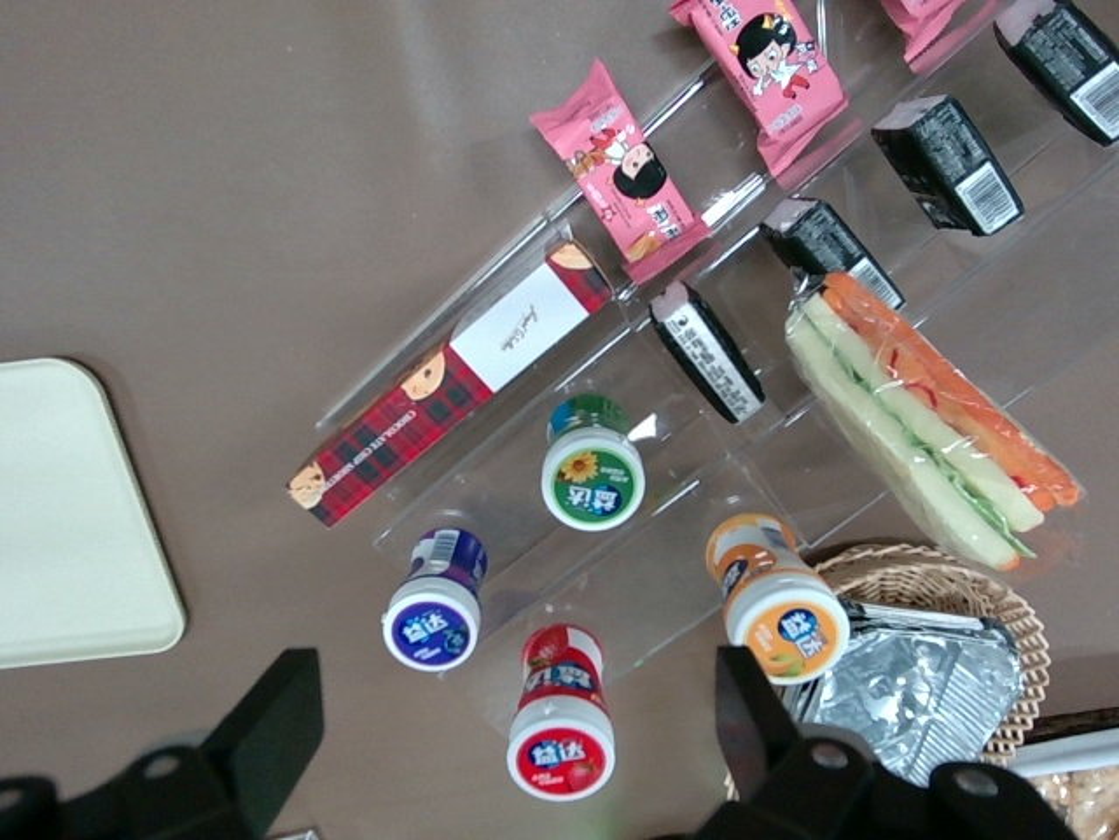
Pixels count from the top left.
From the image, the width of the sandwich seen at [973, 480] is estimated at 5.7 cm.
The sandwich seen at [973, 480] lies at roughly 28.3 cm from the camera.
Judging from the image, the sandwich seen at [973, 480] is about 14.1 cm long.
